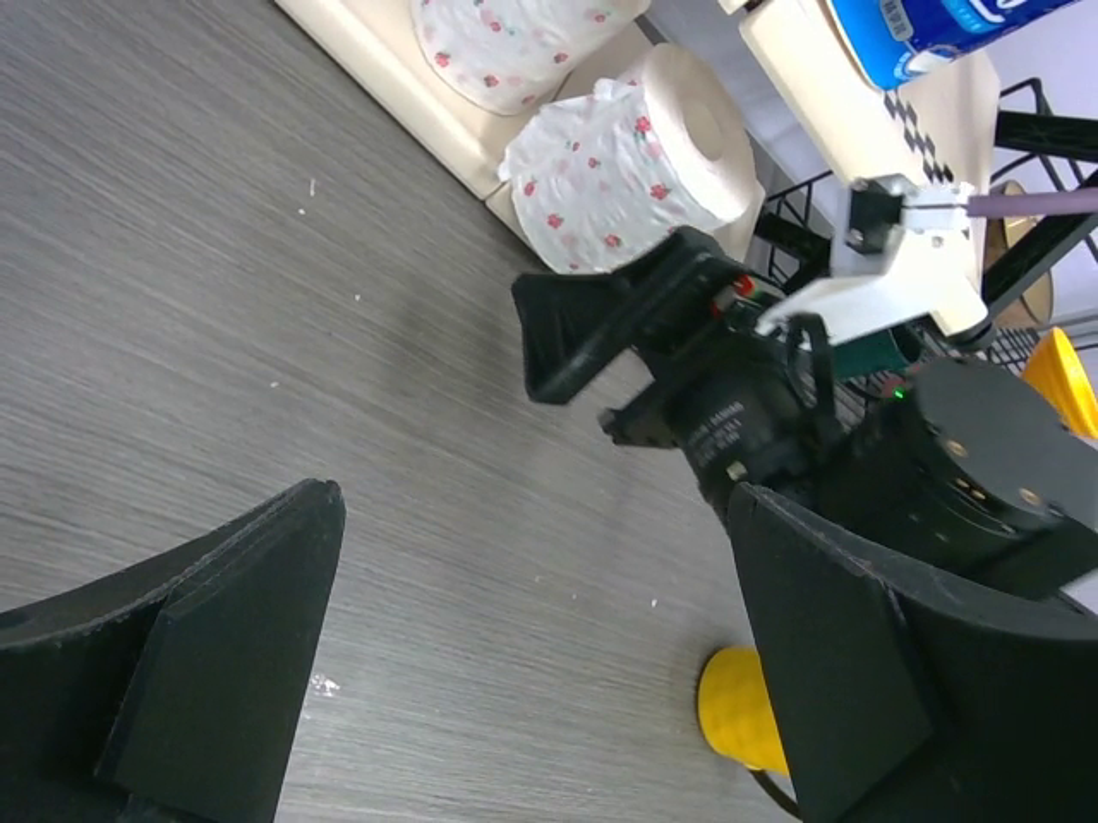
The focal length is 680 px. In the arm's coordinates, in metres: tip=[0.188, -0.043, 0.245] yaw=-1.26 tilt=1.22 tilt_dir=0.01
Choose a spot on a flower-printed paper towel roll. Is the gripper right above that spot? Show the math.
Flower-printed paper towel roll: at (505, 52)
Spot straight below the gripper: (233, 539)
Error right in the picture ≈ 0.100 m
Error up in the picture ≈ 0.282 m
Picture right, in the arm's axes = (cos(yaw), sin(yaw)) = (cos(-1.26), sin(-1.26)) = (0.306, -0.952)
Picture up, in the arm's axes = (-sin(yaw), cos(yaw)) = (0.952, 0.306)
Move = error right × picture right + error up × picture up = 0.100 × (0.306, -0.952) + 0.282 × (0.952, 0.306) = (0.299, -0.009) m
Goal = tip + move = (0.188, -0.043) + (0.299, -0.009) = (0.487, -0.052) m
Distance to move = √(0.299² + (-0.009)²) = 0.299 m
Lined up (within 0.02 m)? 0.299 ≥ 0.02, so no
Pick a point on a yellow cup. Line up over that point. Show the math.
Yellow cup: at (738, 720)
Spot straight below the gripper: (233, 539)
Error right in the picture ≈ 0.343 m
Error up in the picture ≈ -0.120 m
Picture right, in the arm's axes = (cos(yaw), sin(yaw)) = (cos(-1.26), sin(-1.26)) = (0.306, -0.952)
Picture up, in the arm's axes = (-sin(yaw), cos(yaw)) = (0.952, 0.306)
Move = error right × picture right + error up × picture up = 0.343 × (0.306, -0.952) + (-0.120) × (0.952, 0.306) = (-0.009, -0.363) m
Goal = tip + move = (0.188, -0.043) + (-0.009, -0.363) = (0.179, -0.406) m
Distance to move = √((-0.009)² + (-0.363)²) = 0.363 m
Lined up before moving (within 0.02 m)? 0.363 ≥ 0.02, so no
